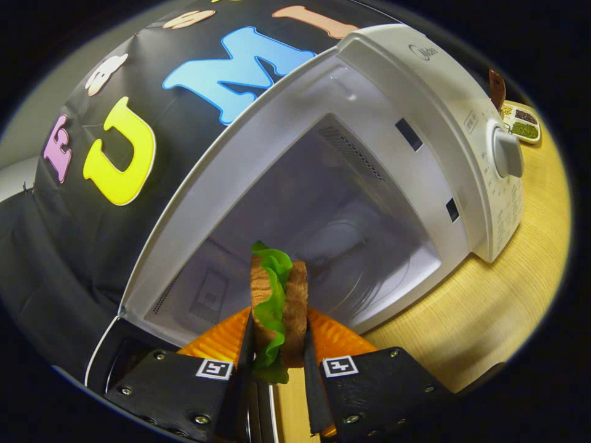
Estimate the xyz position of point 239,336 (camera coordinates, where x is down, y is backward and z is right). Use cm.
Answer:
(7.3, -8.9, -2.9)

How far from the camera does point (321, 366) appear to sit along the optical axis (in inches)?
2.43

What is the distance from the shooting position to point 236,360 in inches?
2.62

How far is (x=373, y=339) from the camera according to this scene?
0.588 ft

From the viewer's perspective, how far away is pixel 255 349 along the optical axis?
9.2 cm

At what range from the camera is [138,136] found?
0.348 meters

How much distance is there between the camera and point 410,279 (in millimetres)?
164

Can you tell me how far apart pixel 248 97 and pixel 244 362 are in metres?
0.493

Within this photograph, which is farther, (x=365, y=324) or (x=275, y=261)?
(x=365, y=324)

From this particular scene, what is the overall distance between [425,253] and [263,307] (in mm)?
161

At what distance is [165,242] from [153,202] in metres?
0.442

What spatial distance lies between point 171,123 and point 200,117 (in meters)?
0.081

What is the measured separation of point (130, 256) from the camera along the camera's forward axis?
0.469 metres

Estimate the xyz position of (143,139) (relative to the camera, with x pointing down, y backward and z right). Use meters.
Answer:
(-0.245, -0.353, -0.382)

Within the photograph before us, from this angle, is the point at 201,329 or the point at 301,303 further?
the point at 201,329

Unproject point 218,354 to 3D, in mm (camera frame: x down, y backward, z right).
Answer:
(73, -70, -35)

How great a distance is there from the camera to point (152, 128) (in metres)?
0.352

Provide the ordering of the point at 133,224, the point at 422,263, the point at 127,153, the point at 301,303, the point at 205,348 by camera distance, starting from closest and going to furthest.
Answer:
the point at 205,348
the point at 301,303
the point at 422,263
the point at 127,153
the point at 133,224

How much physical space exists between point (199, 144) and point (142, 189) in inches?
8.40

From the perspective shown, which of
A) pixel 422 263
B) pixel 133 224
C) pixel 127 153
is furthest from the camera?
pixel 133 224

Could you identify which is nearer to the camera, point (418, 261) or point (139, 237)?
point (418, 261)

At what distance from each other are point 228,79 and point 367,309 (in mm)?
559

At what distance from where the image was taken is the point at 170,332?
144 mm
